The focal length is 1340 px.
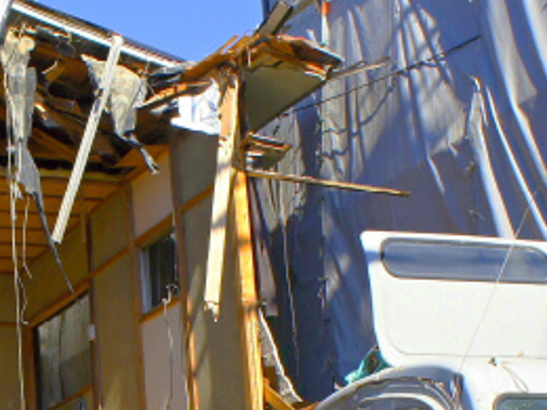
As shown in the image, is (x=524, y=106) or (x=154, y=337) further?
(x=154, y=337)

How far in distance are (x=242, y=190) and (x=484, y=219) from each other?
8.00 ft

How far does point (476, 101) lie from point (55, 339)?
807 centimetres

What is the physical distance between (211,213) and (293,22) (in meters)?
3.86

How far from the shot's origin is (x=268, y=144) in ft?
45.1

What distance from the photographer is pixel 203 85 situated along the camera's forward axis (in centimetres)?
1360

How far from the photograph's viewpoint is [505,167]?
12048 millimetres

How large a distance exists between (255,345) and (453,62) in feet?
10.9

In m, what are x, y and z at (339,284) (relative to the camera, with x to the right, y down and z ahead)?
(0.69, 0.83, 14.11)

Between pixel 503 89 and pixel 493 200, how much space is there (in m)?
1.01

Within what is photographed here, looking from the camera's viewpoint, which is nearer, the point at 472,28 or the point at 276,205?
the point at 472,28

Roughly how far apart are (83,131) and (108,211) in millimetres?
2098

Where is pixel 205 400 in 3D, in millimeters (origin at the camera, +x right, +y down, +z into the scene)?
(-691, 1975, 13567)

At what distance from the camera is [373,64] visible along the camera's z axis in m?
14.0

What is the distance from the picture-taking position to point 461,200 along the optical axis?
12634 mm

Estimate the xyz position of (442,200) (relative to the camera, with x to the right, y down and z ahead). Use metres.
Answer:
(1.60, -0.04, 12.88)

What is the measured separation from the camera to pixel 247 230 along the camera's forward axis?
42.8 feet

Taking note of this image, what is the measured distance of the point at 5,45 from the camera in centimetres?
1334

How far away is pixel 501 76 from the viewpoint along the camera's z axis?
12243 millimetres

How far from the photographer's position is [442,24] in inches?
525

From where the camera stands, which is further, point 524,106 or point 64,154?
point 64,154
